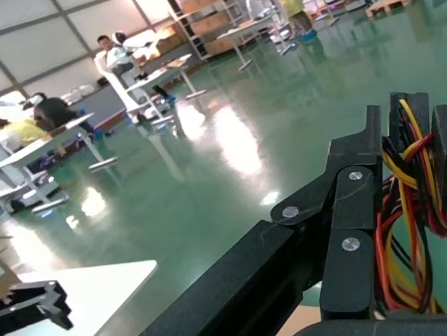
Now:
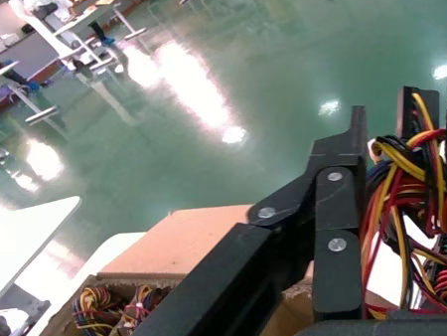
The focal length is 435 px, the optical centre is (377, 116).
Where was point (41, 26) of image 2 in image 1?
[116, 82]
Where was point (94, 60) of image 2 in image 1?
[157, 115]
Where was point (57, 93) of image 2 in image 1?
[117, 143]
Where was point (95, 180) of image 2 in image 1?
[141, 232]
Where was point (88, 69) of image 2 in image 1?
[150, 123]
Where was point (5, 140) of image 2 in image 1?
[66, 184]
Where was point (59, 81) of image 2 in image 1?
[121, 131]
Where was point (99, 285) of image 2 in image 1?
out of view
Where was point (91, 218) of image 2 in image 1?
hidden
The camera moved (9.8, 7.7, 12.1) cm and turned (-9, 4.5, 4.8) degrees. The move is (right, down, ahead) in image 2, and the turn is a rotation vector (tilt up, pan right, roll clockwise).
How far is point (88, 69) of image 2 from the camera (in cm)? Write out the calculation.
In image 1: (150, 123)
Lens distortion: small
Without the rotation = (150, 123) rotated by (9, -4.5, -4.8) degrees = (101, 75)
Disparity in x = 101 - 88 = 13 px
Pixels from centre = 101 - 377 = -276 px
Depth = (focal length · move right - pixels from centre · move ahead) / disparity = (435 · 9.8 - (-276) · 12.1) / 13 = (4263 - (-3339.6)) / 13 = 7602.6 / 13 = 584.8 cm
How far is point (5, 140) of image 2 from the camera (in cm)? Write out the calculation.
In image 1: (66, 184)
Lens distortion: too large to triangulate
Estimated depth ≈ 477.8 cm
